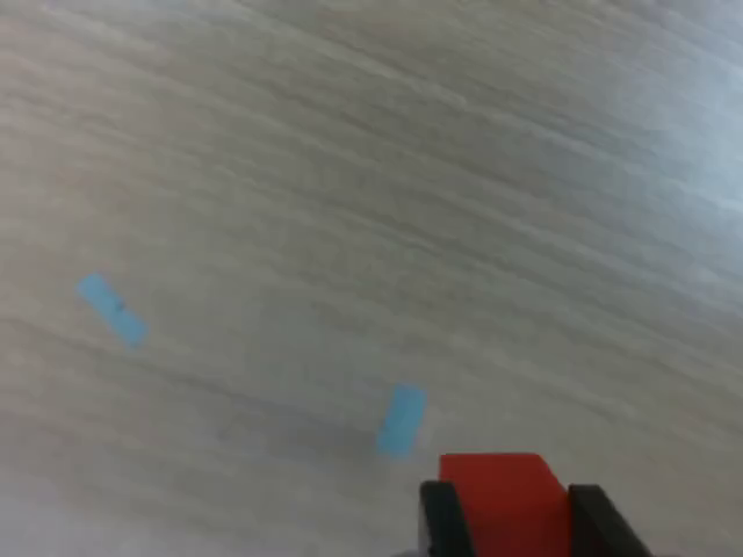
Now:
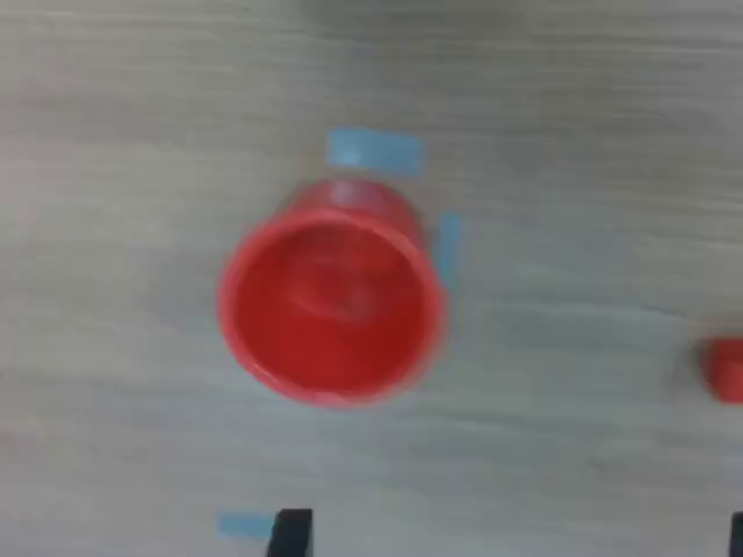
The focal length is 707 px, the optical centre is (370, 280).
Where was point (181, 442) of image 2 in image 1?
out of view
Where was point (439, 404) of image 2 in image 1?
out of view
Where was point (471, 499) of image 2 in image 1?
out of view
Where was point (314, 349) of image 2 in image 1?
out of view
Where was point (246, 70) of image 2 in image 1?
out of view
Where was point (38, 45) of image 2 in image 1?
out of view
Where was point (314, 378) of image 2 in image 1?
out of view
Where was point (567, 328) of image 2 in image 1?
out of view
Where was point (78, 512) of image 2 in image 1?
out of view
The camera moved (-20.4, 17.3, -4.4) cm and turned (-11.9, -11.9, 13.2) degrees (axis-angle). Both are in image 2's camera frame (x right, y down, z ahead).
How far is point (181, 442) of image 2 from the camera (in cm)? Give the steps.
In image 1: out of view, so can't triangulate
Depth by eye ≈ 42.7 cm
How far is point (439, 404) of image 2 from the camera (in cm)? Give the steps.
In image 1: out of view, so can't triangulate
Depth by eye ≈ 40.2 cm
